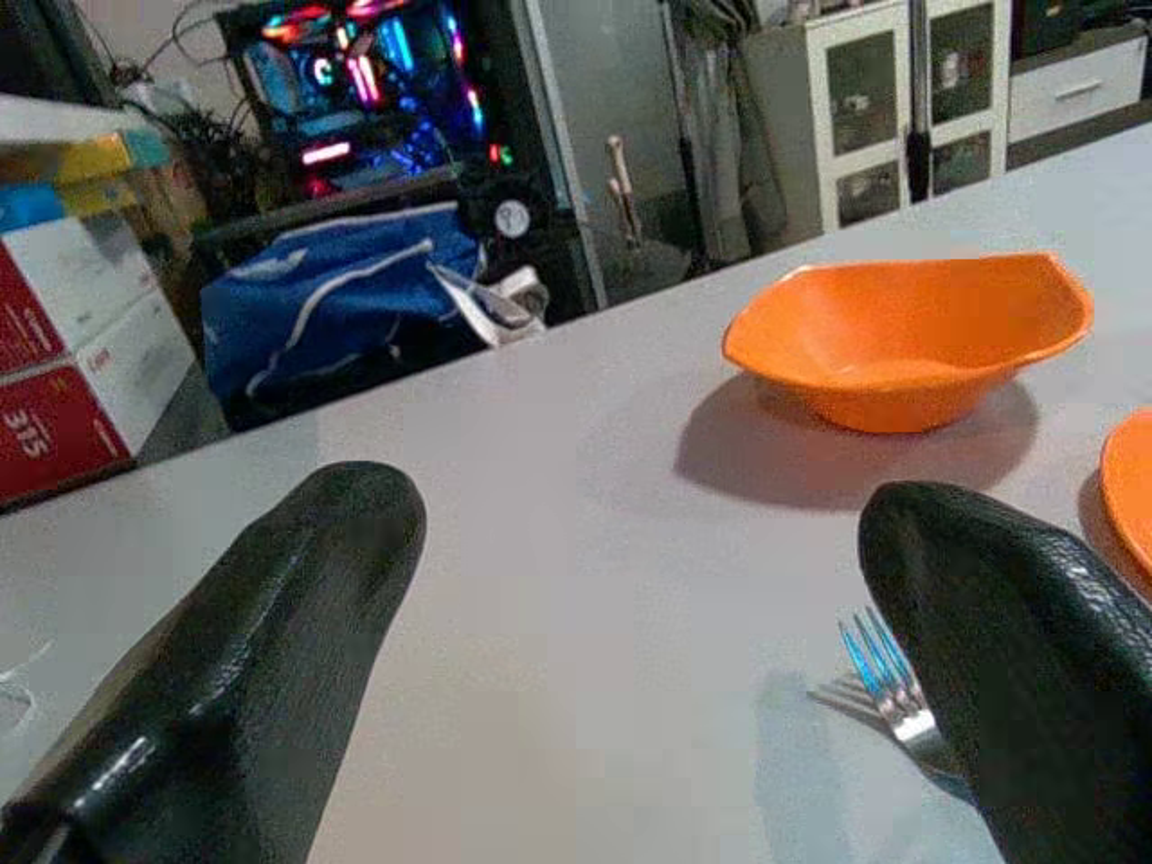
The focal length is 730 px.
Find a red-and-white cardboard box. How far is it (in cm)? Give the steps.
Position in the image: (78, 414)
Edges: (59, 360), (118, 463)
Size in pixels = √((118 - 59)² + (463 - 360)²) = 119 px
Physical size ≈ 10.0 cm
Depth = focal length × physical size / size in pixels = 730 × 10.0 / 119 = 61.3 cm
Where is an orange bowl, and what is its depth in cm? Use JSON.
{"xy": [890, 346], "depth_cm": 47.0}
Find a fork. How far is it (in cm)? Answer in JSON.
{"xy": [886, 674], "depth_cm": 26.1}
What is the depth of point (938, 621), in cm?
8.4
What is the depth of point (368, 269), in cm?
69.7
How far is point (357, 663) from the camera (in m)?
0.083
